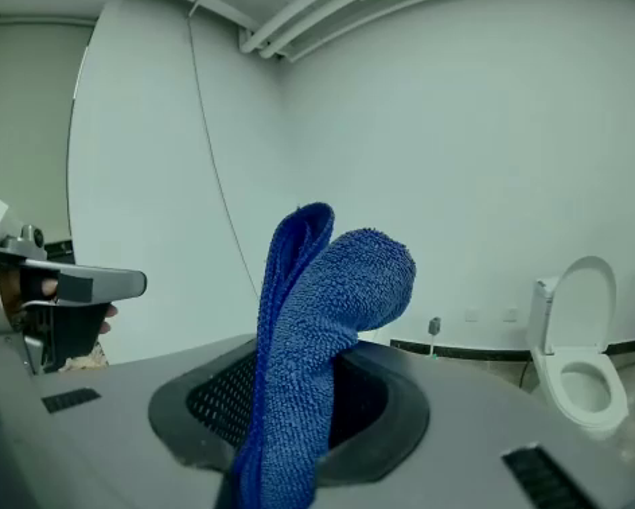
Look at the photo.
For pixel [295, 89] versus pixel [464, 326], the deeper object is pixel [295, 89].
Pixel [318, 194] has a depth from the camera of 1.6 m.
The camera is separated from pixel [445, 263] by 1.2 m.
In this photo, of pixel [454, 111] and pixel [258, 109], the one closer to the camera is pixel [454, 111].
Pixel [197, 208] has a depth from the camera of 1.0 m.
Pixel [454, 111] and pixel [258, 109] sit about 1.3 m from each other.
